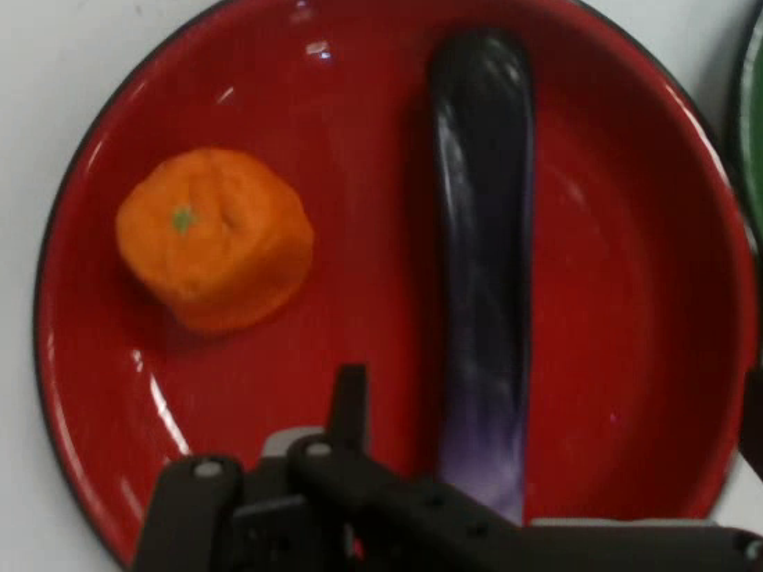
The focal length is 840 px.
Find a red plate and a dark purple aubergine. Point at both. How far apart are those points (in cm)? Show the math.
Red plate: pixel (633, 308), depth ≈ 29.9 cm
Dark purple aubergine: pixel (483, 254), depth ≈ 29.1 cm
Gap across the image ≈ 5.7 cm
Depth gap = 29.9 - 29.1 = 0.8 cm
Straight-line distance = sqrt(gap across the image^2 + depth gap^2) = sqrt(5.7^2 + 0.8^2) = 5.8 cm
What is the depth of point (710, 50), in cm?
31.1
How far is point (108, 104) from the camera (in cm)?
30.0
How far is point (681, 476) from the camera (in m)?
0.27
